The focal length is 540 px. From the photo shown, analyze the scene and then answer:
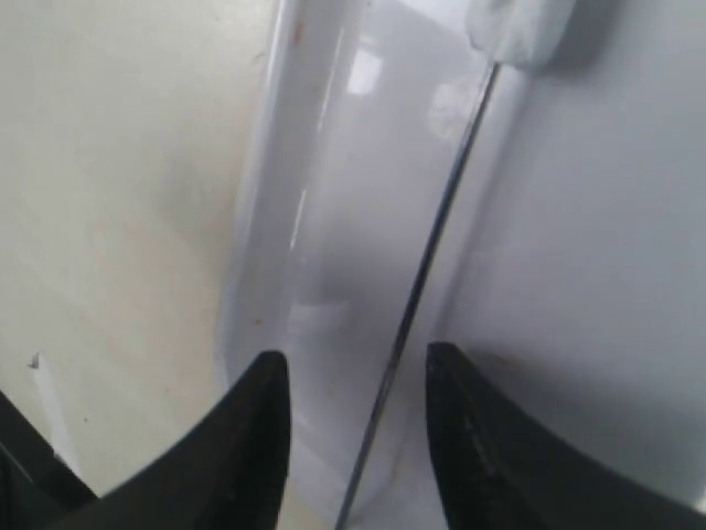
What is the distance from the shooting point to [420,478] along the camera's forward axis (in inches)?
5.78

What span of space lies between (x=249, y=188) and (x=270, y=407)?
7.2 cm

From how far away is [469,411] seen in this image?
8.6 cm

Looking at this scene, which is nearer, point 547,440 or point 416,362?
point 547,440

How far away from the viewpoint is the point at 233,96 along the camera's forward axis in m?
0.16

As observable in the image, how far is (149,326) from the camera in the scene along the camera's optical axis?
0.21m

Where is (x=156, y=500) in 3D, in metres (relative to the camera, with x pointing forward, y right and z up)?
(0.066, -0.024, -0.031)

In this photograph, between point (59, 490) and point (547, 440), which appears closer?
point (547, 440)

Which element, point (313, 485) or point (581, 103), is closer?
point (581, 103)

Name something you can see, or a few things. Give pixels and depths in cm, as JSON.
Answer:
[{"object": "skewer", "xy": [420, 276], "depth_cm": 13.2}]

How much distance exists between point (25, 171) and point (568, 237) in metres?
0.23

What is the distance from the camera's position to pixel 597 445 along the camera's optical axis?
0.380 feet

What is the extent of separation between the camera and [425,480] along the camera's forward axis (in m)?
0.15

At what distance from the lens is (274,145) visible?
146 mm

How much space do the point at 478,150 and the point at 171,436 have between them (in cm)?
17.5

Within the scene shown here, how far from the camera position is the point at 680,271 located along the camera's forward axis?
0.326 ft

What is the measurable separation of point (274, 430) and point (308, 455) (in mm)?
75

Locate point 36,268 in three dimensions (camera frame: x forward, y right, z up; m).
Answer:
(0.258, -0.148, -0.012)
